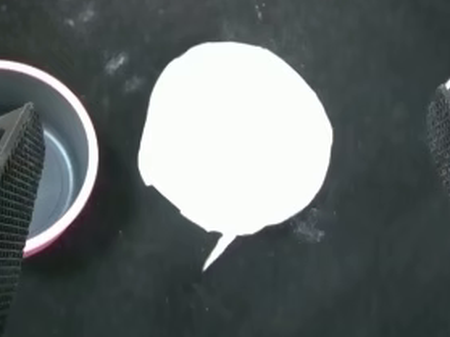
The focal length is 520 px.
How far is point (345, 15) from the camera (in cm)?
37.0
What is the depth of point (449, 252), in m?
0.33
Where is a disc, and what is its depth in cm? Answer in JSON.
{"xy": [236, 142], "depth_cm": 27.5}
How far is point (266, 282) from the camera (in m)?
0.29
